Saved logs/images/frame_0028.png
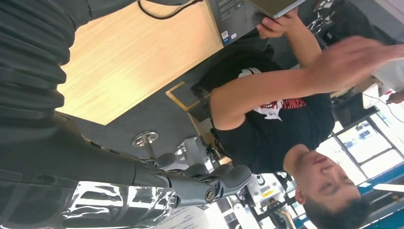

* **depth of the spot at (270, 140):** 27.3 inches
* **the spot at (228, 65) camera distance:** 36.5 inches
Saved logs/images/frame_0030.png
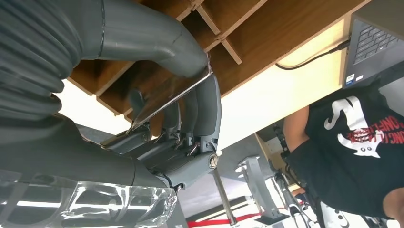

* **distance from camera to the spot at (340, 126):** 32.6 inches
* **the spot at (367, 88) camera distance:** 33.6 inches
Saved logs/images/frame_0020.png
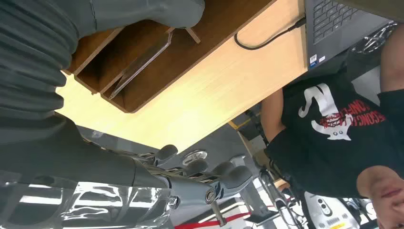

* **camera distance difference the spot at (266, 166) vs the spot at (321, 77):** 61.4 inches
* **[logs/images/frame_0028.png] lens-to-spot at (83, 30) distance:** 15.7 inches
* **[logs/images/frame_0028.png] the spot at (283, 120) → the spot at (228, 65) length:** 14.0 inches
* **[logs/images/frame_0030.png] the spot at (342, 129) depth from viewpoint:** 32.4 inches
